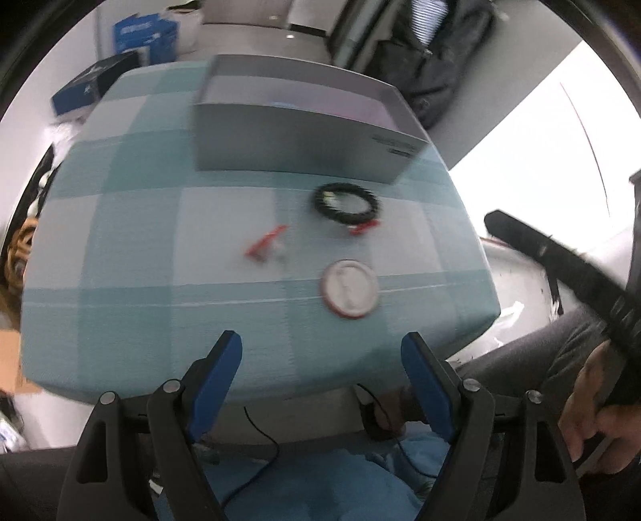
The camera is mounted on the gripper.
Does the spot at pixel (164, 285) sit beyond the 0.05 m mark from the camera?
[A] Yes
[B] No
Answer: A
Depth reading at the spot at pixel (262, 203)?
[A] 0.103 m
[B] 0.288 m
[C] 0.172 m
[D] 0.483 m
Answer: C
the depth at the spot at pixel (293, 432)?
[A] 0.287 m
[B] 0.454 m
Answer: B
